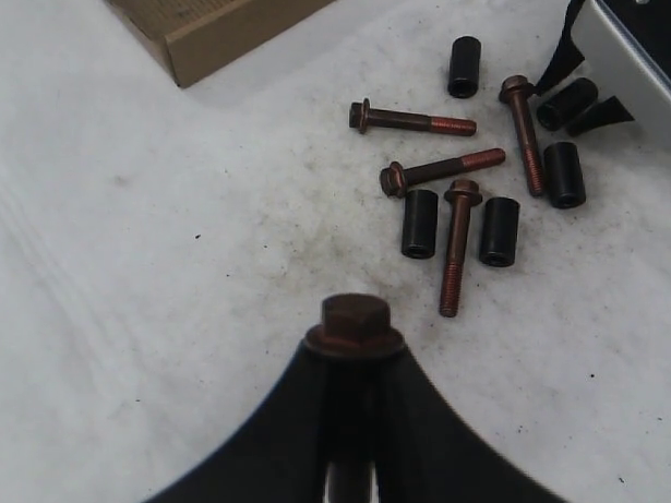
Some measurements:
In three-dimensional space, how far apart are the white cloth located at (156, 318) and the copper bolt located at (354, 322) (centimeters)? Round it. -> 19 cm.
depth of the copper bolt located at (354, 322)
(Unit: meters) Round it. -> 0.10 m.
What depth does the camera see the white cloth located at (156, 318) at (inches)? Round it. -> 11 in.
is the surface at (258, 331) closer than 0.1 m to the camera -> No.
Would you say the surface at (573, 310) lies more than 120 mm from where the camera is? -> Yes.
